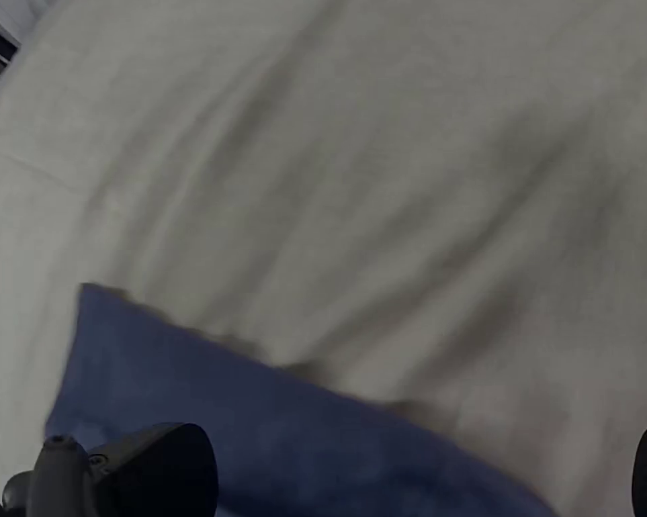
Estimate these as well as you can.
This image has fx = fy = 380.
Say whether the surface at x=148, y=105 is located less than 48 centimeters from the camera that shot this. yep
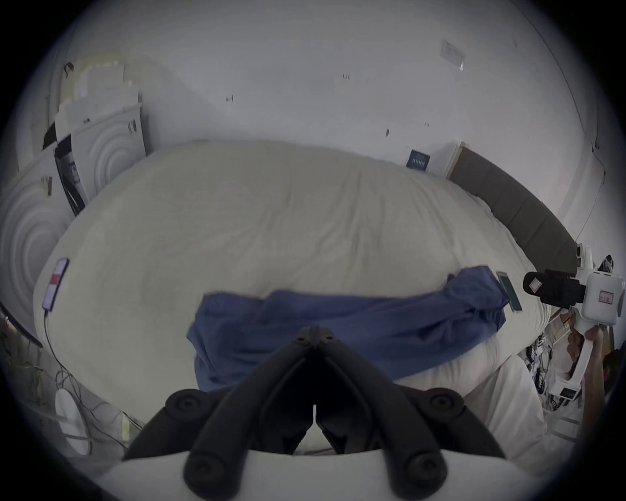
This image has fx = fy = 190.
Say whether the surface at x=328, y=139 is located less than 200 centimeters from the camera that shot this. yep
